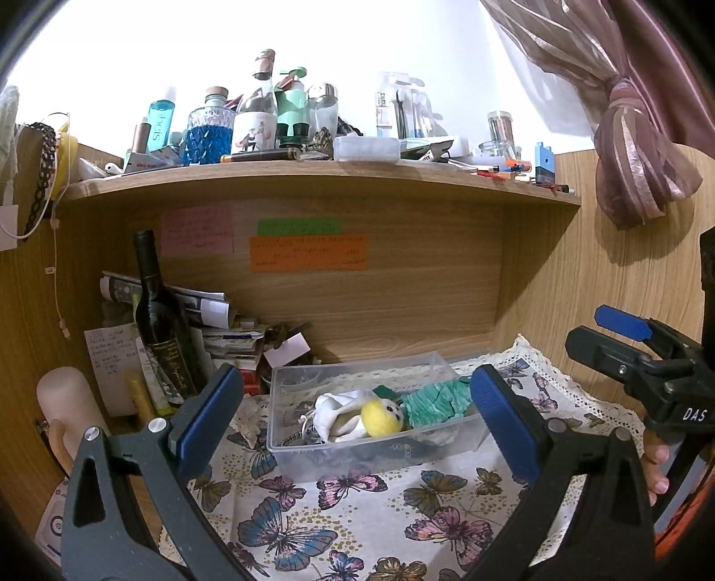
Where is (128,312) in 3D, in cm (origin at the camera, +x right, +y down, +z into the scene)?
(-32.7, 3.3, 29.3)

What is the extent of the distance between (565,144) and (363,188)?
16.72 inches

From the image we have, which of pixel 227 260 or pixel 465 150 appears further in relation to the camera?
pixel 227 260

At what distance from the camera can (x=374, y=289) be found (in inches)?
20.32

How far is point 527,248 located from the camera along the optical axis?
0.476 m

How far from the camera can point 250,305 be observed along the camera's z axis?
47.0 cm

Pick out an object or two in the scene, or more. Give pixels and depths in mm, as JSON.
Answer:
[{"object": "crumpled green knitted cloth", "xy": [436, 400], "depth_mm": 298}, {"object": "butterfly-print tablecloth", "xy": [353, 514], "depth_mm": 213}, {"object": "white cloth pouch", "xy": [335, 411], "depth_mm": 271}]

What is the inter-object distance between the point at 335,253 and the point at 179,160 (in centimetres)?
30.6

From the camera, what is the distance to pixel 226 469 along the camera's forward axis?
0.834 feet

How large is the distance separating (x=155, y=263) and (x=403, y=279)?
1.385 ft

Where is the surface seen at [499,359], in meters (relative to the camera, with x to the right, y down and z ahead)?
(0.293, 0.146, 0.498)

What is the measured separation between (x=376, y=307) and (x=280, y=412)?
0.868 feet

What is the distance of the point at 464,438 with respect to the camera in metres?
0.285

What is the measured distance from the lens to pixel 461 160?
1.073ft

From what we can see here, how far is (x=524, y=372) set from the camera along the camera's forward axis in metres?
0.454

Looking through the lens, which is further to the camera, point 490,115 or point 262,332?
point 490,115

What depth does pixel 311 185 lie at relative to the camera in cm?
31.2

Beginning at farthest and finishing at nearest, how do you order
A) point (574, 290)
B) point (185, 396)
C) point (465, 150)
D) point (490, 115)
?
point (490, 115) > point (574, 290) > point (465, 150) > point (185, 396)
